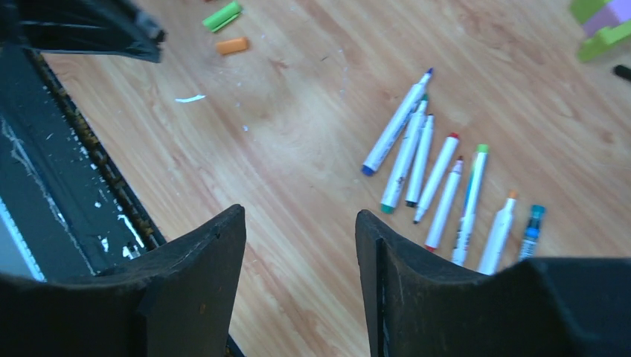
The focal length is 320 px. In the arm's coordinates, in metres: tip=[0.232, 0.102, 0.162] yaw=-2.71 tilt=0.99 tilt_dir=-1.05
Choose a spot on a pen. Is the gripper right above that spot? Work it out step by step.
Pen: at (399, 119)
Spot straight below the gripper: (330, 213)
Gap right in the image ≈ 0.064 m
Gap up in the image ≈ 0.083 m
Image right, in the arm's axes = (cos(yaw), sin(yaw)) = (cos(-2.71), sin(-2.71)) = (-0.908, -0.418)
Image up, in the arm's axes = (-sin(yaw), cos(yaw)) = (0.418, -0.908)
Move = gap right × image right + gap up × image up = 0.064 × (-0.908, -0.418) + 0.083 × (0.418, -0.908) = (-0.023, -0.102) m
New position = tip + move = (0.232, 0.102) + (-0.023, -0.102) = (0.209, 0.000) m
Length of the move = √((-0.023)² + (-0.102)²) = 0.105 m
Lined up (within 0.02 m)? 0.105 ≥ 0.02, so no
